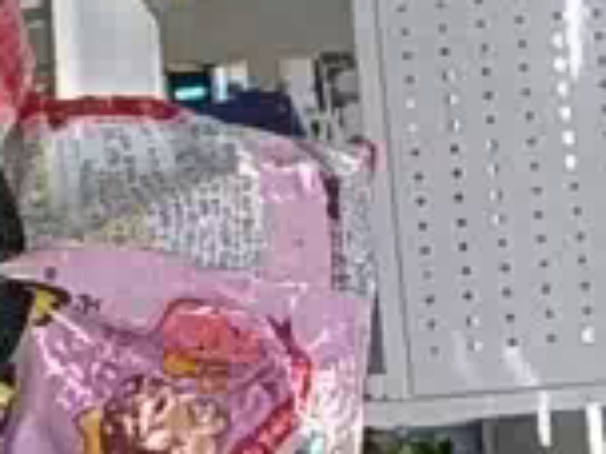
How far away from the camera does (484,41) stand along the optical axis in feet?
1.874

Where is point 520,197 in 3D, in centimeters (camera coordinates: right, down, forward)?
(14.1, -1.9, 55.9)

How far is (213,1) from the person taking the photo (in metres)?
2.517

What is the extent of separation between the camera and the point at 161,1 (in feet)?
8.131

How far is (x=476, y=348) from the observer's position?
0.554m

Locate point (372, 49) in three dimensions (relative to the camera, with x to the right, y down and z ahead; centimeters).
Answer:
(4.6, -11.7, 57.8)

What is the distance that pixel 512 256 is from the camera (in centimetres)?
55.6

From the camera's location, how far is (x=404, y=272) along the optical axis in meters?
0.562

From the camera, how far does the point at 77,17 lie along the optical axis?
1.452m

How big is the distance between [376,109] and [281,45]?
2.361m

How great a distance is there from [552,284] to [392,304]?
0.103 meters

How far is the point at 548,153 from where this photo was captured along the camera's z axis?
22.05 inches

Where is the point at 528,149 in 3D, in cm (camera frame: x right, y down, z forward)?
(14.6, -5.0, 56.2)

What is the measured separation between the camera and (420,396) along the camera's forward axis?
55.4 cm
